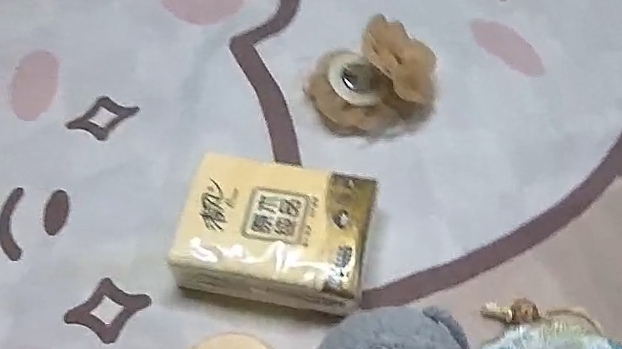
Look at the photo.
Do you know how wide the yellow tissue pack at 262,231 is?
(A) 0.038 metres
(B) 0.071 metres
(B) 0.071 metres
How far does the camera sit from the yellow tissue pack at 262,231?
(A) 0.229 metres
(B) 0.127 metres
(A) 0.229 metres
